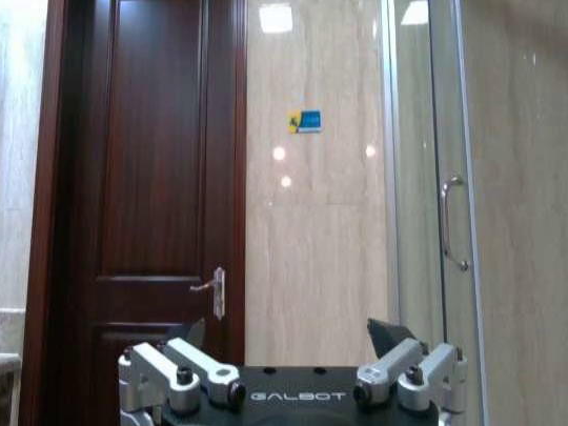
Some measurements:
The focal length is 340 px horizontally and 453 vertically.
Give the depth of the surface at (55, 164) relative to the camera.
1.337 metres
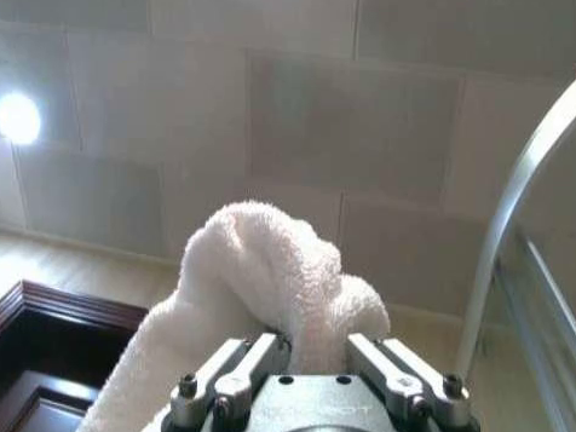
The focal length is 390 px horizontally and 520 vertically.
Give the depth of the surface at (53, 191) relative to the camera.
1.470 metres
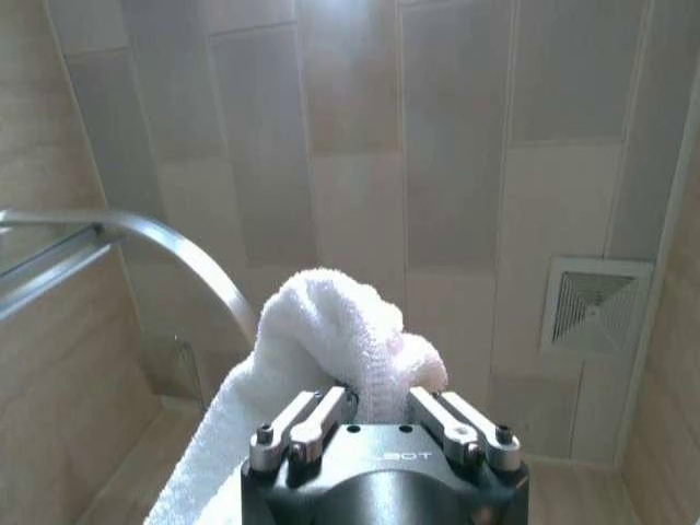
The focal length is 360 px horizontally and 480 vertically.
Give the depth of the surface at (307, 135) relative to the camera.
1.146 metres
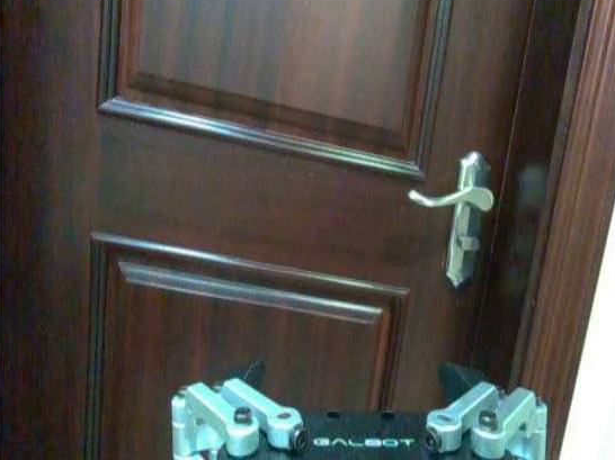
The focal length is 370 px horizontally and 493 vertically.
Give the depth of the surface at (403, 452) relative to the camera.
0.131 metres
